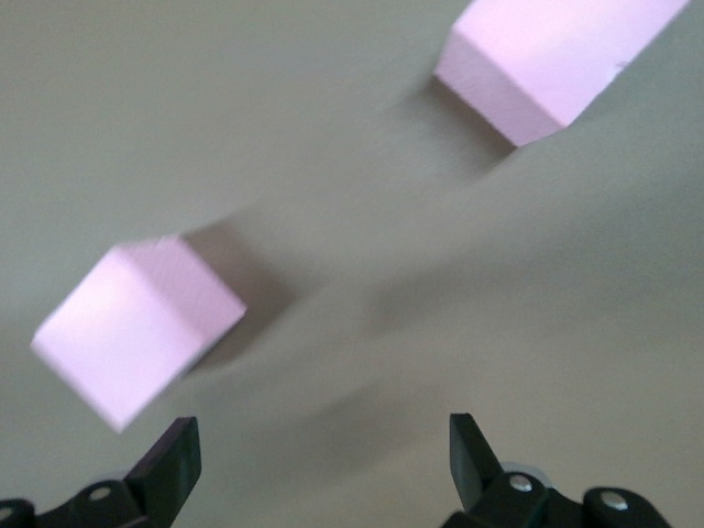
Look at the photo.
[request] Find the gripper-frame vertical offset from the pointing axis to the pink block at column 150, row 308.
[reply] Move 3.7 cm up.
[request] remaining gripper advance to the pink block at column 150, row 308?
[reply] Estimated 3.1 cm.
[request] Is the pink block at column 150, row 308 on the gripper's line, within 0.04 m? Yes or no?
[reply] No
